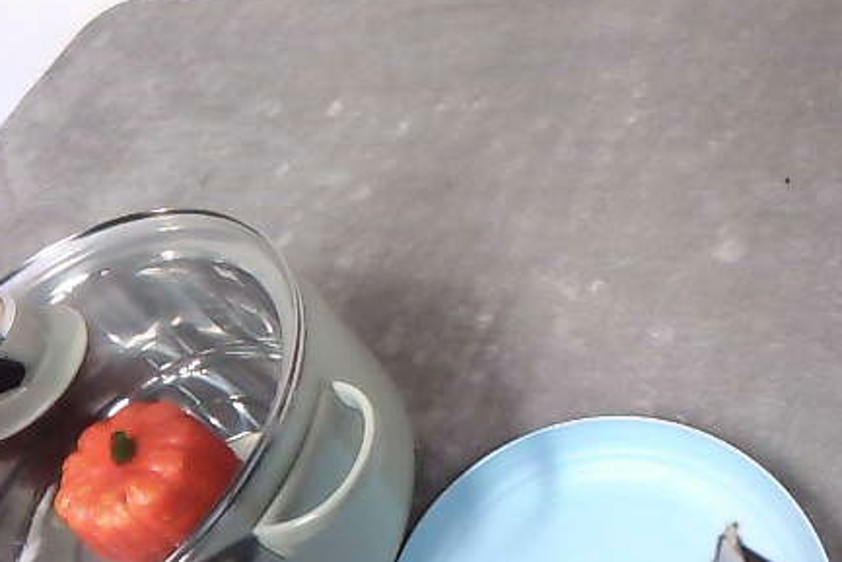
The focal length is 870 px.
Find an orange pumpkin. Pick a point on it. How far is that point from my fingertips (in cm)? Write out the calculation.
Where the fingertips would meet: pixel (489, 559), depth: about 13.4 cm
Orange pumpkin: pixel (148, 471), depth: about 39.7 cm
Ahead = object depth - fingertip depth = 39.7 - 13.4 = 26.3 cm
Right of the fingertips: about -15.4 cm
Down from the fingertips: about 1.1 cm
Total distance = sqrt(ahead^2 + right^2 + down^2) = sqrt(26.3^2 + (-15.4)^2 + 1.1^2) = 30.5 cm
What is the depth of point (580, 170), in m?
0.562
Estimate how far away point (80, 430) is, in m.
0.481
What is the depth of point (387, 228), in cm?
59.7
